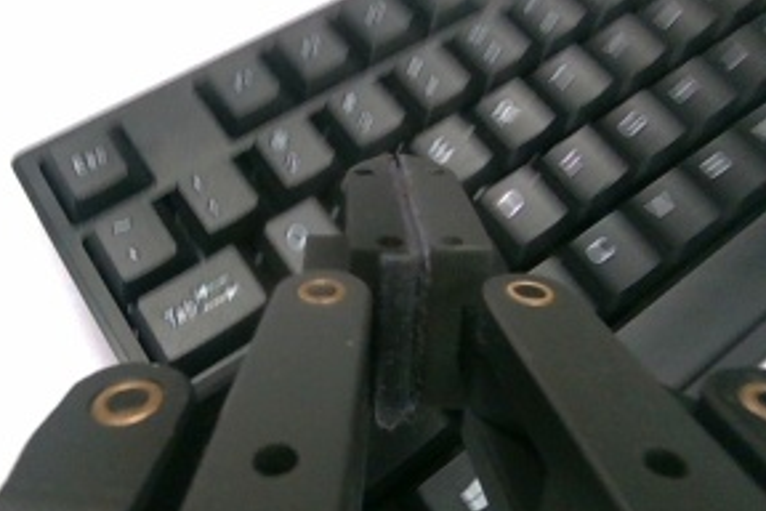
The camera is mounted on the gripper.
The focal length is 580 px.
Prompt: How wide does the key seen at column 195, row 318 measure, in centimetres?
Response: 2.4

Prompt: Need to know the nearer one: the black keyboard seen at column 652, row 89 or the key seen at column 195, row 318.
Response: key

